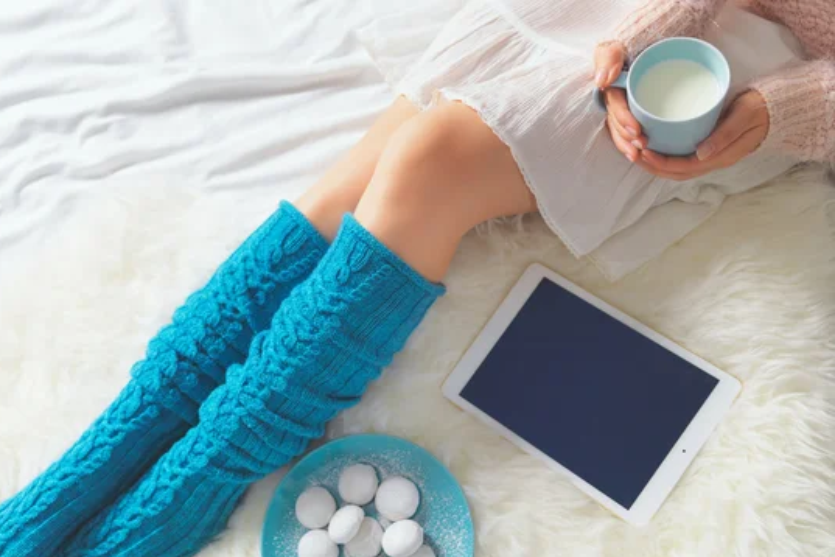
Edge to edge, how wide is the white tablet @ column 590, row 392?
0.145 metres
Looking at the picture, what's the actual width of the blue ceramic mug @ column 675, row 128?
0.088 metres
The blue knitted sock @ column 248, row 422 is how far from the blue ceramic mug @ column 675, row 128?
0.403 metres
What is the length of the white tablet @ column 590, row 392 at its widest or tallest, whichever is longer?
0.214 metres
Depth-wise, which is further back, the blue ceramic mug @ column 675, row 128 or the white tablet @ column 590, row 392?
The white tablet
What distance is the blue knitted sock @ column 248, row 422 from the camera at?
0.929 metres
